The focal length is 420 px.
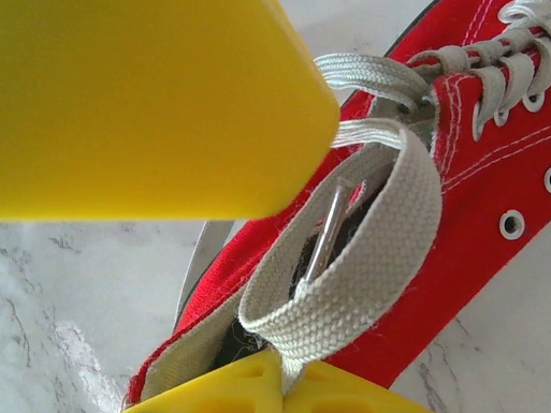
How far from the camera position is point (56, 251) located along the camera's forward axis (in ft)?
0.589

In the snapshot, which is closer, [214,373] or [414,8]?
[214,373]

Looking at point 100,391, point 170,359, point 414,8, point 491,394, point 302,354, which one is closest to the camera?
point 302,354

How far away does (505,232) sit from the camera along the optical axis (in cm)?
11.2

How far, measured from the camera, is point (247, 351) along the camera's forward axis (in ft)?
0.292

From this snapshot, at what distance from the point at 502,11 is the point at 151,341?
169mm

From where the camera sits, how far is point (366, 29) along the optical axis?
0.191 m

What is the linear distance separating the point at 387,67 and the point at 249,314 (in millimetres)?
64

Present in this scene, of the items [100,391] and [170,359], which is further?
[100,391]

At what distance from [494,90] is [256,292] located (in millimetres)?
78

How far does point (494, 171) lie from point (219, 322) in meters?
0.080

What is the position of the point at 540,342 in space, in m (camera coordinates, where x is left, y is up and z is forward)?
(-0.088, -0.045, 0.137)

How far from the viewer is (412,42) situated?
14.8cm

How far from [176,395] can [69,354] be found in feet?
0.376

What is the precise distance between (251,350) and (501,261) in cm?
7.3

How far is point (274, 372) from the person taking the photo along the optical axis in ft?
0.258

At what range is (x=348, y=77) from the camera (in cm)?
10.1

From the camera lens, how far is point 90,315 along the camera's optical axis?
0.548 feet

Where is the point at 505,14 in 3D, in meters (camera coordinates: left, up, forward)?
(-0.074, 0.062, 0.135)

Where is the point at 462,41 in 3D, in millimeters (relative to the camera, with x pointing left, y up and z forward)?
(-63, 56, 142)

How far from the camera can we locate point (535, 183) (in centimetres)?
11.5

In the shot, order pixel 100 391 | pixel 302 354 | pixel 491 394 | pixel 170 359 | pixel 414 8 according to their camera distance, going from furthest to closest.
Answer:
1. pixel 414 8
2. pixel 100 391
3. pixel 491 394
4. pixel 170 359
5. pixel 302 354

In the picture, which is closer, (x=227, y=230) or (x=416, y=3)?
(x=227, y=230)
